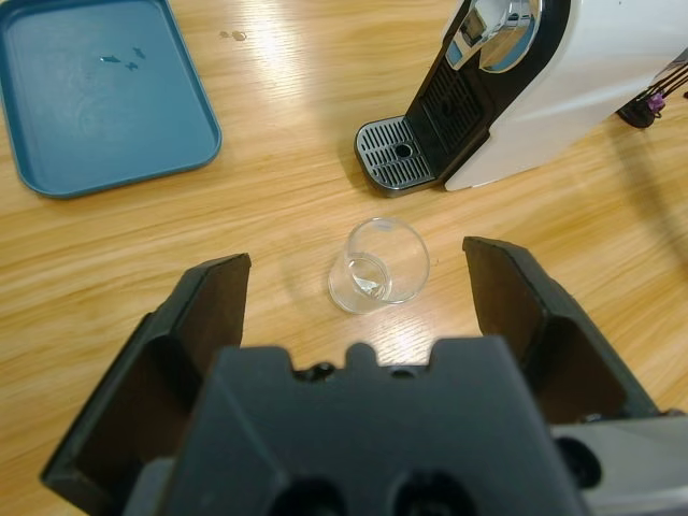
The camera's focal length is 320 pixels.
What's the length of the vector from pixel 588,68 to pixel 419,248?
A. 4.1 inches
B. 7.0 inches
B. 7.0 inches
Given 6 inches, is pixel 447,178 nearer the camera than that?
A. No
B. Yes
A. No
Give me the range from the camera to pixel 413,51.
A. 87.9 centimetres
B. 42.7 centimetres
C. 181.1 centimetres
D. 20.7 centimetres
B. 42.7 centimetres
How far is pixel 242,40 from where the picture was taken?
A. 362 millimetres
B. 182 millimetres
A. 362 millimetres
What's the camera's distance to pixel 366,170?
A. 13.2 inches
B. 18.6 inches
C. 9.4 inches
A. 13.2 inches
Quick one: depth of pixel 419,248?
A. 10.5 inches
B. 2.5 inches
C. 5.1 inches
A. 10.5 inches
